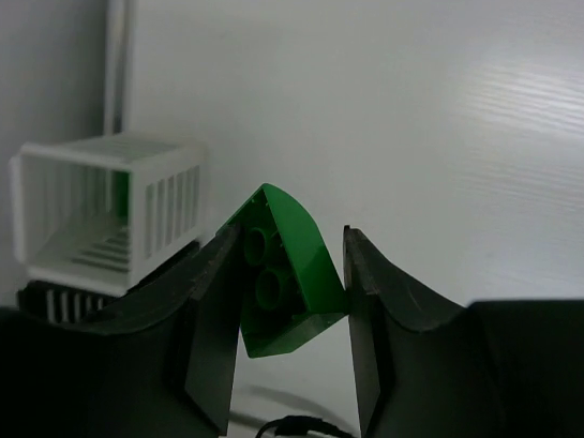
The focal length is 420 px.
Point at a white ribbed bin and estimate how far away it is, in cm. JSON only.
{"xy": [106, 206], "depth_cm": 33.9}
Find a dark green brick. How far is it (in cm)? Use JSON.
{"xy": [286, 266], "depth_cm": 13.5}
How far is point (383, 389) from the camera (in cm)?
6.4
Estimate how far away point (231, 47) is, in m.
0.316
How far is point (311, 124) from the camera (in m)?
0.319
